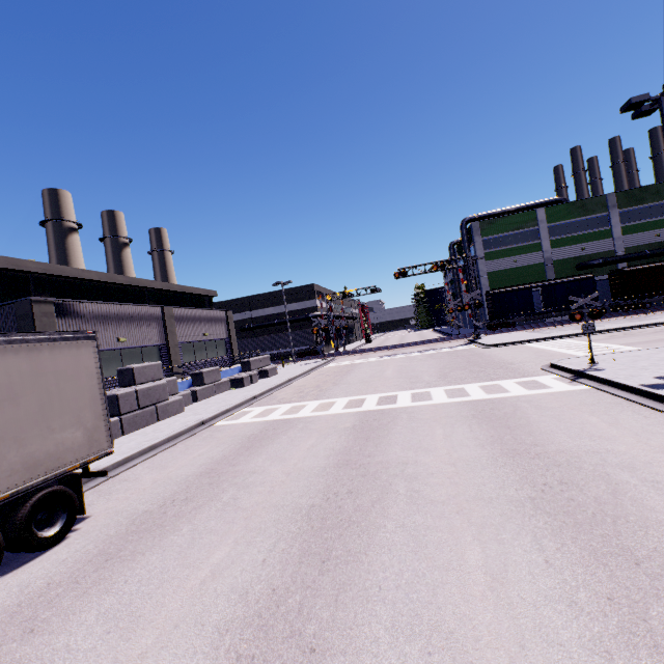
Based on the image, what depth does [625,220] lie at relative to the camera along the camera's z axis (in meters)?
41.6

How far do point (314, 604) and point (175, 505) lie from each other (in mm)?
4533

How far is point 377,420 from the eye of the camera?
36.9 ft

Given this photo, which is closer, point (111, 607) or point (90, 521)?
point (111, 607)

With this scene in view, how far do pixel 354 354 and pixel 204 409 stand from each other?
2500 cm

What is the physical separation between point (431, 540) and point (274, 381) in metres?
21.2

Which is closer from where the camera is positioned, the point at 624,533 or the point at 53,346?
the point at 624,533

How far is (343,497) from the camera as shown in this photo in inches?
251

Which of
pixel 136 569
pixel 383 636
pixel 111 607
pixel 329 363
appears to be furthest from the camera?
pixel 329 363

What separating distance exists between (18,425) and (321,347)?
107 feet

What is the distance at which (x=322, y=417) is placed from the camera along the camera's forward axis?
1285 cm

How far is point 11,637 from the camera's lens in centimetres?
416

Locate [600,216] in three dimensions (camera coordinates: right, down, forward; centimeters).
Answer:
(3400, -1467, 4209)

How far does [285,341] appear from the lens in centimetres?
4709

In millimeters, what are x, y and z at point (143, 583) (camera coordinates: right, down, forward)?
(-2716, 3629, 4789)

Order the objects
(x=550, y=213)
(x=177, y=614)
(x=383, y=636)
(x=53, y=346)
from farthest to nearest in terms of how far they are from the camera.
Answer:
(x=550, y=213), (x=53, y=346), (x=177, y=614), (x=383, y=636)

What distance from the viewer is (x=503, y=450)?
7.36 m

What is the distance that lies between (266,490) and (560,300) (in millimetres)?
42889

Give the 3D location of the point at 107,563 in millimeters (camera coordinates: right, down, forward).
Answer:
(-3660, 3779, 5410)

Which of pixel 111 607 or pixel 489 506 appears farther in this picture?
pixel 489 506

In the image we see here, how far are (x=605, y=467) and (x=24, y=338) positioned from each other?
35.9 feet

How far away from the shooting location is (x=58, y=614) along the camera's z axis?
14.5 ft

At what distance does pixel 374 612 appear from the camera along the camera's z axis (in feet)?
12.1
